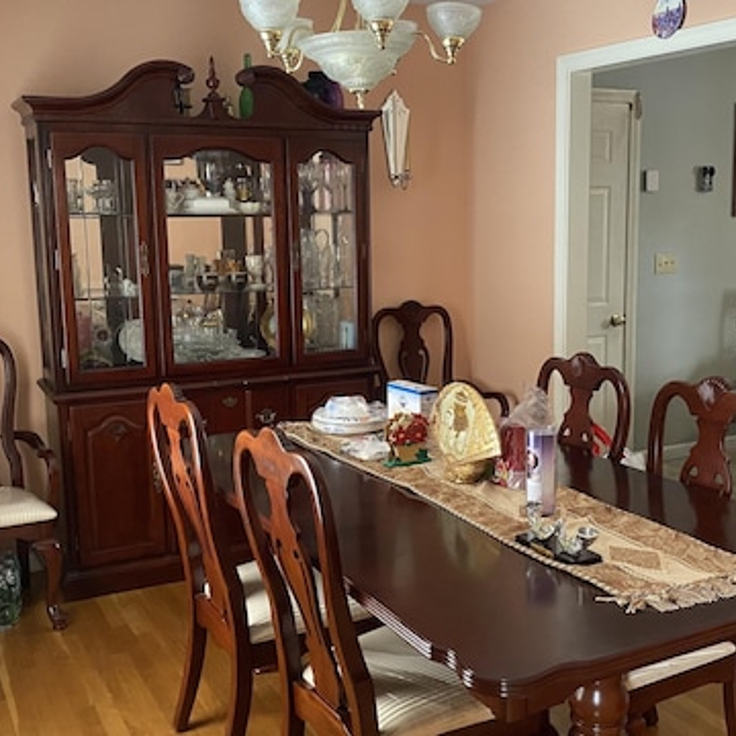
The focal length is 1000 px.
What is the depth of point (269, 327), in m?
4.14
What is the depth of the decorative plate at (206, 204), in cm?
395.0
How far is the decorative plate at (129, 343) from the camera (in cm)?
385.5
